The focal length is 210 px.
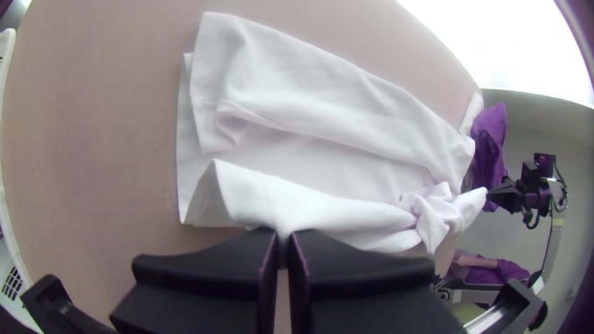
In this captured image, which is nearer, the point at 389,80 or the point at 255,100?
the point at 255,100

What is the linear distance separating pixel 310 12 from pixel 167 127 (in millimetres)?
209

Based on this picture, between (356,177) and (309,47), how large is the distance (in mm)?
175

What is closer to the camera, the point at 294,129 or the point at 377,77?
the point at 294,129

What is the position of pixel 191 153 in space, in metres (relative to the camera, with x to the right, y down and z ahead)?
(-0.086, -0.017, 0.191)

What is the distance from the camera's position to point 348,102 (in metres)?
0.23

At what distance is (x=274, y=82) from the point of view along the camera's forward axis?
0.626 feet

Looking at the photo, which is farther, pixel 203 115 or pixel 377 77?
pixel 377 77

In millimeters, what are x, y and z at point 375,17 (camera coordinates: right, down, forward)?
(145, -237, 243)

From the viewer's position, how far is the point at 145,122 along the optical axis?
0.549 feet

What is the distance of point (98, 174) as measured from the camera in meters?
0.15

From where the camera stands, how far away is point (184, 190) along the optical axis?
194 mm

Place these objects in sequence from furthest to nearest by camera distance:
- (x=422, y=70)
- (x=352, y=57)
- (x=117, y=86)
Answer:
(x=422, y=70) > (x=352, y=57) > (x=117, y=86)

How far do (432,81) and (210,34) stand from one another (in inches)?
15.96

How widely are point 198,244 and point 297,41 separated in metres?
0.24

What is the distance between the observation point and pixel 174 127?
0.18 m

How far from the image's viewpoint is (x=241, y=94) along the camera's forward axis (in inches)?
6.56

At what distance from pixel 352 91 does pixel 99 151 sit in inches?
11.29

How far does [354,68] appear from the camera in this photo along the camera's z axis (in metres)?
0.23

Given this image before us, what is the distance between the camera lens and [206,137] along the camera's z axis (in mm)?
174

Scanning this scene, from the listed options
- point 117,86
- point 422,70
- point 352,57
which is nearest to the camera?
point 117,86

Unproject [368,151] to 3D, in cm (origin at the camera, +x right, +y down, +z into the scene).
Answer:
(11.3, -2.6, 26.4)

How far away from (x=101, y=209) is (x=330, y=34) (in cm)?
33.0
